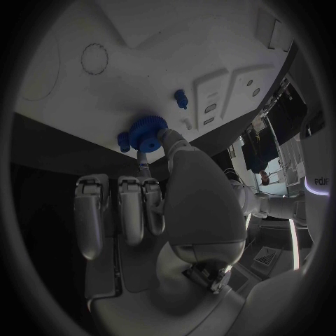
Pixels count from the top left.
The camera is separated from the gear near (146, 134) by 0.13 meters.
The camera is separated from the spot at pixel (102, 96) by 0.07 meters.
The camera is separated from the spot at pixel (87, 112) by 0.08 meters.
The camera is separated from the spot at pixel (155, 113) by 0.13 meters.
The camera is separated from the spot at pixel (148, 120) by 0.12 meters.
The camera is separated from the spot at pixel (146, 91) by 0.09 meters.
